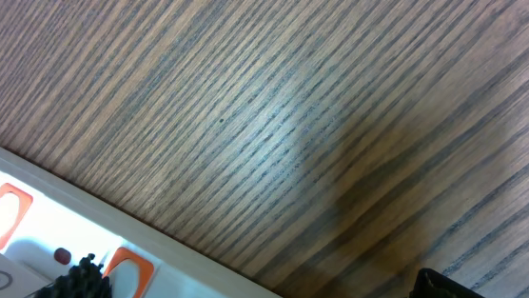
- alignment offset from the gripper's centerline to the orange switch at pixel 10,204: left 9cm, then up 1cm
